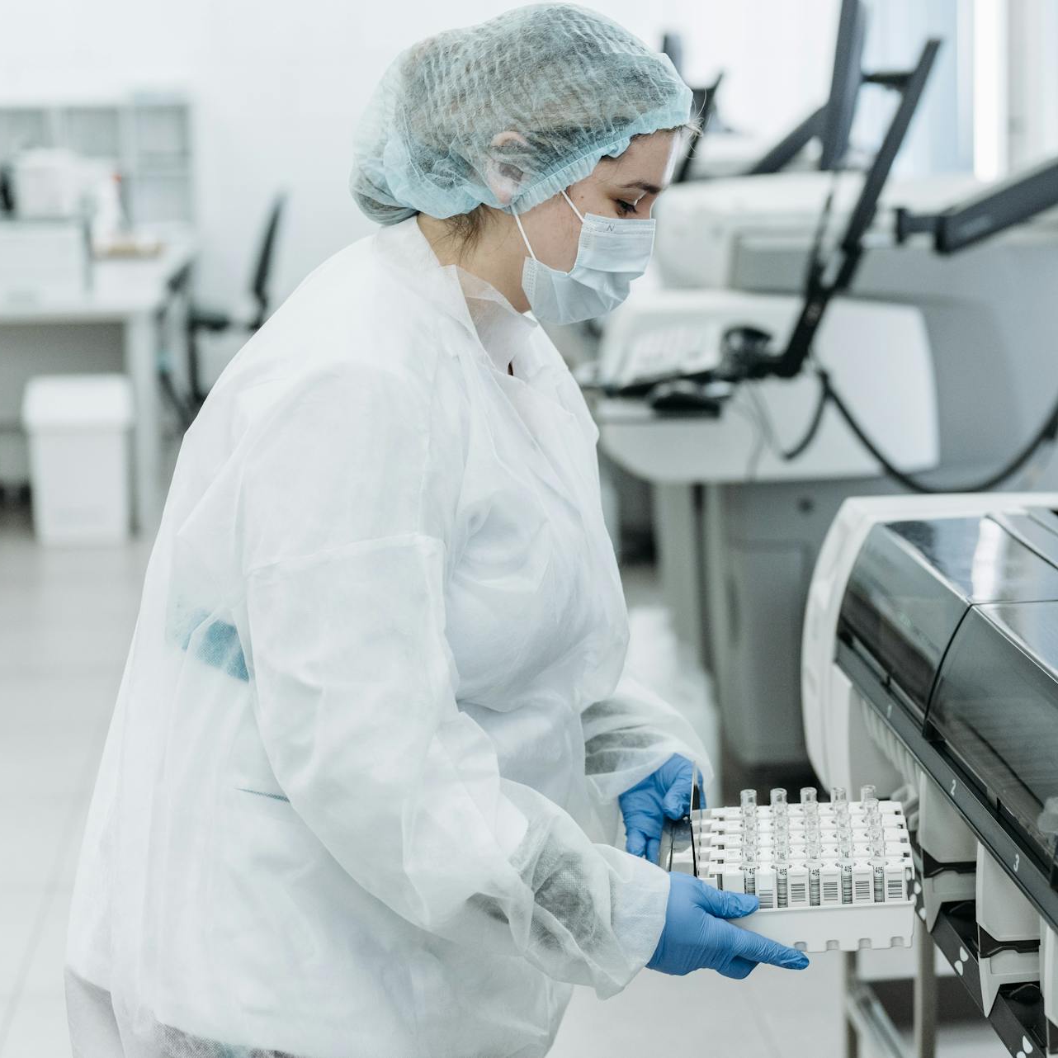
How wide should I open the fingers to get around the surgical face mask at pixel (x=590, y=270)? Answer: 0.15 metres.
